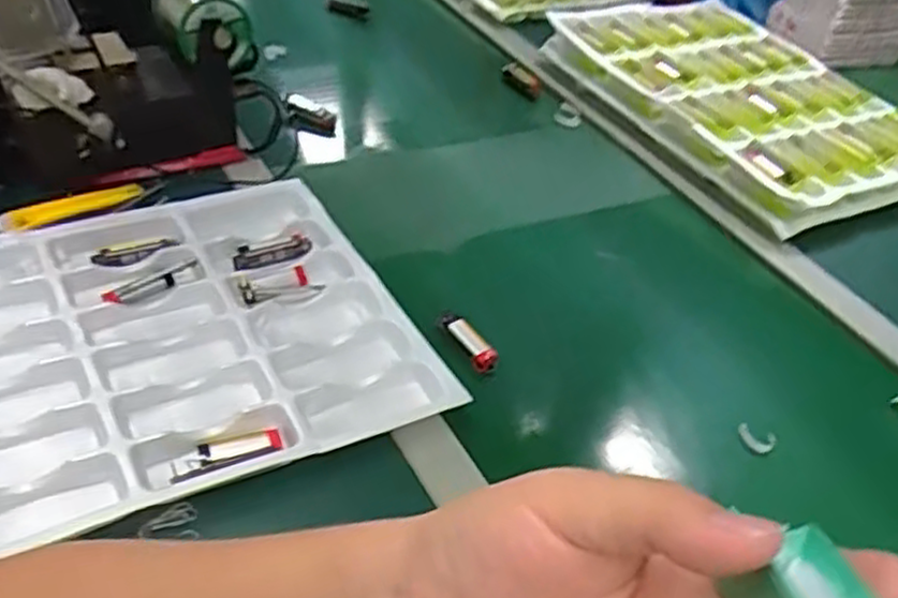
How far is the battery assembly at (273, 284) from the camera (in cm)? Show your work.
Opposite edges: (239, 292), (308, 275)
Real size: about 5.7 cm
Apparent size = sqrt((308 - 239)^2 + (292 - 275)^2) = 71 px
Focal length: about 800 px
Distance = focal length * real size / apparent size = 800 * 5.7 / 71 = 64.2 cm
